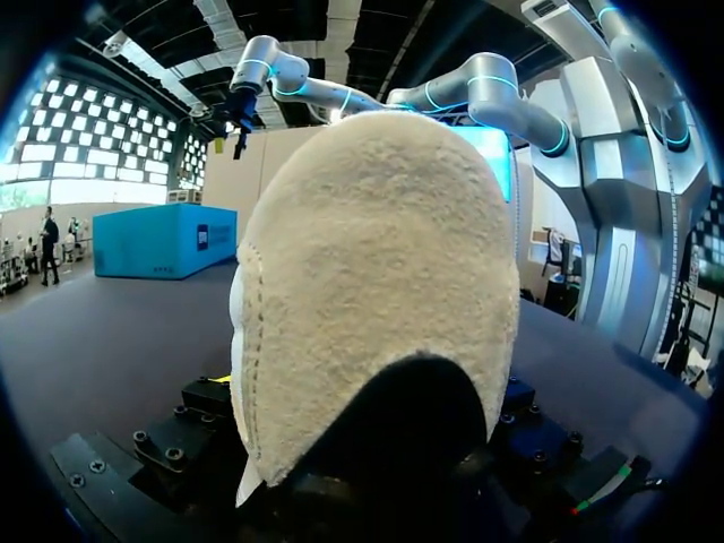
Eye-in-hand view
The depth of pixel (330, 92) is 57cm.
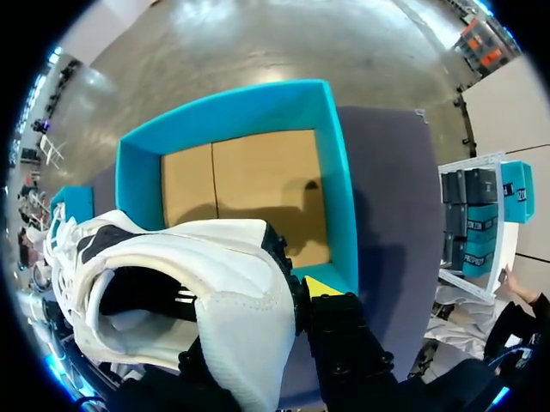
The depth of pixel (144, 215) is 28cm.
